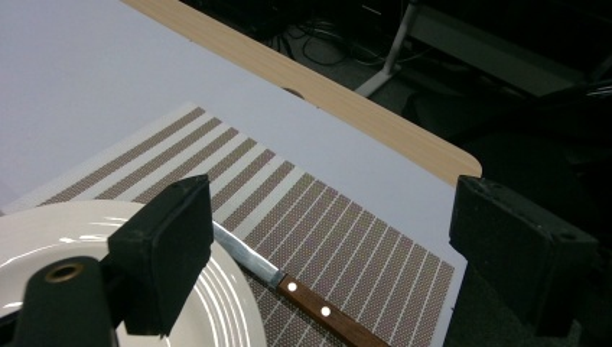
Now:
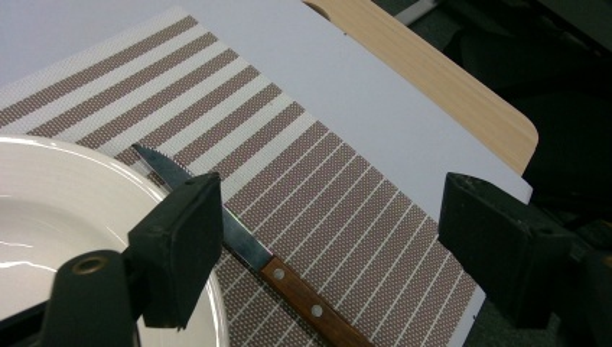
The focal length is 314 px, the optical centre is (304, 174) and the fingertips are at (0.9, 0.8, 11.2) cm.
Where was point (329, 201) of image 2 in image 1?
[323, 231]
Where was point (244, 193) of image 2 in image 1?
[257, 231]
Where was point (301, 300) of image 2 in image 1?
[313, 305]
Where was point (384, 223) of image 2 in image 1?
[369, 243]
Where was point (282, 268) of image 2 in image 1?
[294, 282]
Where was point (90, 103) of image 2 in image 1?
[130, 177]
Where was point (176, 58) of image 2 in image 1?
[192, 138]
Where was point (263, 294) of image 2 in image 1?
[281, 306]
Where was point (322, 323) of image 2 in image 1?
[331, 320]
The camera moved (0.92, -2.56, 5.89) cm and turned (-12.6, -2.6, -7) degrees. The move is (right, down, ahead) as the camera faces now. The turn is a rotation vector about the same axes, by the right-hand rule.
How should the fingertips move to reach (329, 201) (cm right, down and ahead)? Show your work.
Match in image 1: (323, 231)
Lens distortion: small
Corrected for the turn = (323, 231) rotated by (12.6, 2.6, 7) degrees = (334, 164)
Shift in y = 164 - 201 = -37 px
Pixels from centre = 164 - 174 = -10 px
Depth = (focal length × move down - pixels from centre × move ahead) / shift = (314 × (-2.56) - (-10) × 5.89) / (-37) = (-803.84 - (-58.9)) / (-37) = -744.94 / (-37) = 20.1 cm
Right of the camera = (x - centre x) × depth / focal length = (329 - 304) × 20.1 / 314 = 1.6 cm
Down from the camera = (y - centre y) × depth / focal length = (201 - 174) × 20.1 / 314 = 1.7 cm
From the fingertips = (right, down, depth) - fingertips = (1.6, 1.7, 20.1) - (0.9, 0.8, 11.2) = (0.7, 0.9, 8.9) cm
Between the fingers? no
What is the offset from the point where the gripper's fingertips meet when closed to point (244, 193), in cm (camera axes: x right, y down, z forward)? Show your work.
Match in image 1: (257, 231)
Lens distortion: small
Corrected for the turn = (257, 231) rotated by (12.6, 2.6, 7) degrees = (270, 156)
Shift in y = 156 - 193 = -37 px
Pixels from centre = 156 - 174 = -18 px
Depth = (focal length × move down - pixels from centre × move ahead) / shift = (314 × (-2.56) - (-18) × 5.89) / (-37) = (-803.84 - (-106.02)) / (-37) = -697.82 / (-37) = 18.9 cm
Right of the camera = (x - centre x) × depth / focal length = (244 - 304) × 18.9 / 314 = -3.6 cm
Down from the camera = (y - centre y) × depth / focal length = (193 - 174) × 18.9 / 314 = 1.1 cm
From the fingertips = (right, down, depth) - fingertips = (-3.6, 1.1, 18.9) - (0.9, 0.8, 11.2) = (-4.5, 0.3, 7.7) cm
Between the fingers? no
